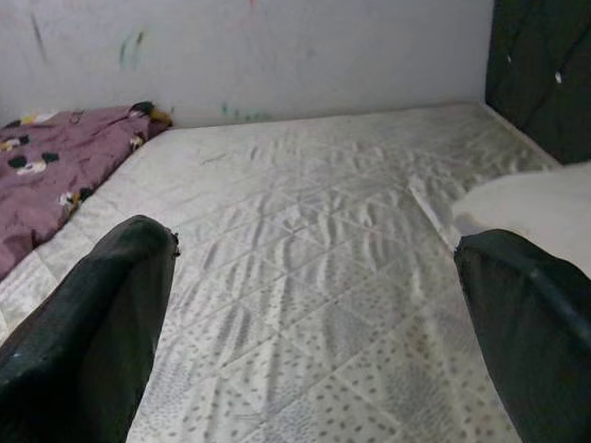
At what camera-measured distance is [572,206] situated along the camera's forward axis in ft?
1.65

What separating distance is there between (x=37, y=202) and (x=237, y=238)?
52.6 cm

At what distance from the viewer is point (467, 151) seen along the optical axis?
1.03m

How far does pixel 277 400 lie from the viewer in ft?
1.59

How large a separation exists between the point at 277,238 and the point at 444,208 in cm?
32.1

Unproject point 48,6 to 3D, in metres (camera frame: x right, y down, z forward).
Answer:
(-0.765, -0.663, 1.314)

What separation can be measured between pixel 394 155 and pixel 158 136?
77.2 centimetres

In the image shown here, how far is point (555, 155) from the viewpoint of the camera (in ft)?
3.05

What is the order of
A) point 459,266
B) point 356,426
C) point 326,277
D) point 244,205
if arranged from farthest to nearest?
point 244,205 → point 326,277 → point 356,426 → point 459,266

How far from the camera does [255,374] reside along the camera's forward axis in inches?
20.38

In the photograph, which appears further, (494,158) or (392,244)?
(494,158)

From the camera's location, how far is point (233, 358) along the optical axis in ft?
1.78

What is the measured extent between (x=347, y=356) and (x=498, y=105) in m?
0.97

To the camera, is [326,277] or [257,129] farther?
[257,129]

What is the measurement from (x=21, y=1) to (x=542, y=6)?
144.2 cm

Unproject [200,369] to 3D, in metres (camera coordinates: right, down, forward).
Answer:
(-0.118, 0.184, 0.532)

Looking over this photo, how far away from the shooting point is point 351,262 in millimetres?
700

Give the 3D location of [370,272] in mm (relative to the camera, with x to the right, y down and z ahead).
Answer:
(116, 79, 674)

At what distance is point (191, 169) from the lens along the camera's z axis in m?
1.11

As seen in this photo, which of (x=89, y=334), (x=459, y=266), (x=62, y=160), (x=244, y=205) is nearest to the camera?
(x=89, y=334)

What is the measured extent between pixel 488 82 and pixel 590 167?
0.76 metres

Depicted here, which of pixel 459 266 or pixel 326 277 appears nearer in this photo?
pixel 459 266

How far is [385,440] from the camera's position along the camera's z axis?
1.423 feet
